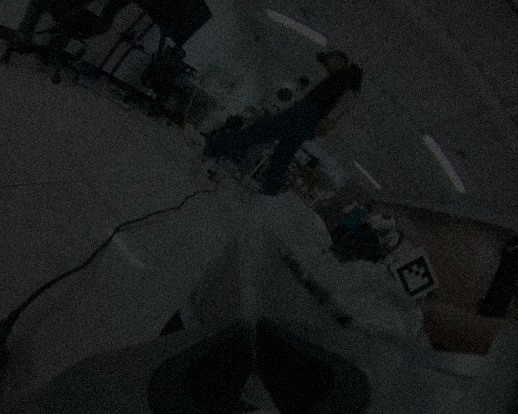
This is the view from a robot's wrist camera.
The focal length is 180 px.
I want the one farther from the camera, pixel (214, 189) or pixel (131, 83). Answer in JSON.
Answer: {"result": "pixel (131, 83)"}
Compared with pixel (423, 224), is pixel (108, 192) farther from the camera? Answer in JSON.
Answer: {"result": false}
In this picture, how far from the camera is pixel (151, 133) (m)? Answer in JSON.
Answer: {"result_m": 1.25}
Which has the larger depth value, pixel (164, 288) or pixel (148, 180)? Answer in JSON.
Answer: {"result": "pixel (148, 180)"}
